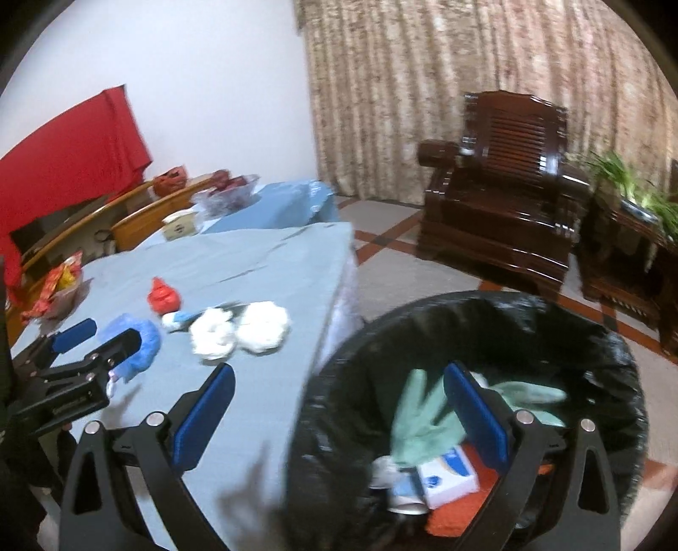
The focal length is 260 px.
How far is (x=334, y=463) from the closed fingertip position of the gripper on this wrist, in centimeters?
9.2

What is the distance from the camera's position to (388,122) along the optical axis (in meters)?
1.824

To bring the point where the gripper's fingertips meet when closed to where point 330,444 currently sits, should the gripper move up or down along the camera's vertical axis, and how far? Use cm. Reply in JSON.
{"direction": "down", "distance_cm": 7.9}

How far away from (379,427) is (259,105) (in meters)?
2.386

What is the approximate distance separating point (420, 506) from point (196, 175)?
208.6 centimetres

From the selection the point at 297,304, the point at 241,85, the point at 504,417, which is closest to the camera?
the point at 504,417

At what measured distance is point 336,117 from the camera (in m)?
2.070

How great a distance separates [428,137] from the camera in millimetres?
1706

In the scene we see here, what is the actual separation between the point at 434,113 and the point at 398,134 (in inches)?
15.05

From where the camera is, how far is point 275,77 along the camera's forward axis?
5.635ft

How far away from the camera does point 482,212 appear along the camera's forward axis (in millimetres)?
1002

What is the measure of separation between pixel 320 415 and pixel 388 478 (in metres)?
0.133

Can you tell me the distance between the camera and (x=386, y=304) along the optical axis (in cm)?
110.0

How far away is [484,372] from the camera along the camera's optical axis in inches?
11.51

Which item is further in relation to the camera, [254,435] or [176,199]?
[176,199]

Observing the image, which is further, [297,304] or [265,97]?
[265,97]

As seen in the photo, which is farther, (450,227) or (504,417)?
(450,227)

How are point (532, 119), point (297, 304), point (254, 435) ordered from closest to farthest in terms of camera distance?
point (254, 435) → point (297, 304) → point (532, 119)

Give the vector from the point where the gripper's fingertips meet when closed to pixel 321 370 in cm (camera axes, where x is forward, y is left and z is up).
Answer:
(9.8, 1.7, -3.6)

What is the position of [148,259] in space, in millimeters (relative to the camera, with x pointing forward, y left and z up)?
(587, 537, 84)

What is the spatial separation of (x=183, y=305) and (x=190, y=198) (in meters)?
1.251

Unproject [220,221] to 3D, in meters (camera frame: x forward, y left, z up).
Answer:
(0.753, 0.380, 0.217)

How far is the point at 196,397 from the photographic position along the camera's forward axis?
0.260 feet

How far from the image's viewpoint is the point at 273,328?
0.892 feet

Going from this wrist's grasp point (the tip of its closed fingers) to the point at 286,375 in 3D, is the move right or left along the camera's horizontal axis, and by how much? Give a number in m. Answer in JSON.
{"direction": "left", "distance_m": 0.053}

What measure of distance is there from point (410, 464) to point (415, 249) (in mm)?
1260

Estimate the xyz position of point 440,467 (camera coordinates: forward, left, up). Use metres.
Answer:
(0.219, -0.110, -0.193)
